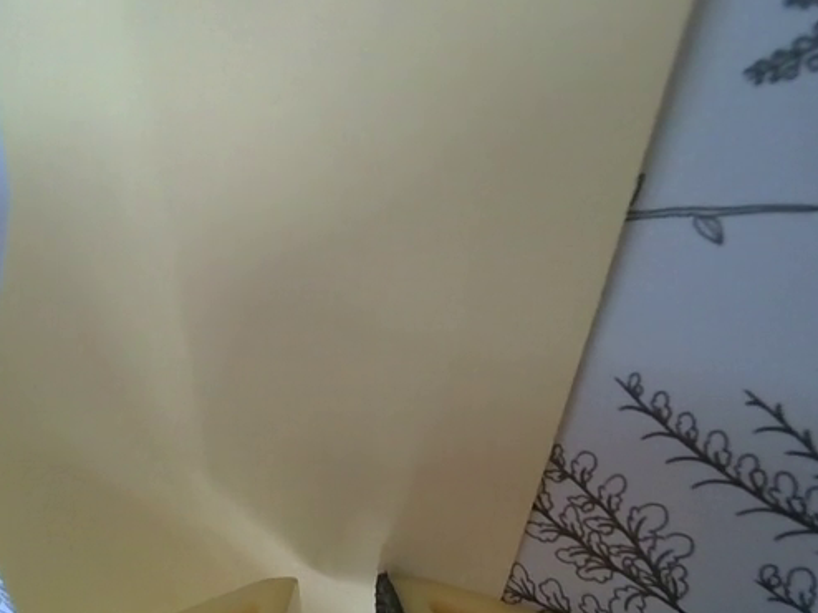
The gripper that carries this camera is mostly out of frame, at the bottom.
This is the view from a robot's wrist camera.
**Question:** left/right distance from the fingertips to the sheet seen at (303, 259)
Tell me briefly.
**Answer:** 0.2 in to the left, more or less.

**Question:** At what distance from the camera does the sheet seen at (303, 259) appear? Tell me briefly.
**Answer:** The camera is 3.1 in from the sheet seen at (303, 259).

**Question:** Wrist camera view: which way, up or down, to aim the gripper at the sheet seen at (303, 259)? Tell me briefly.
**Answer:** That's a move up.

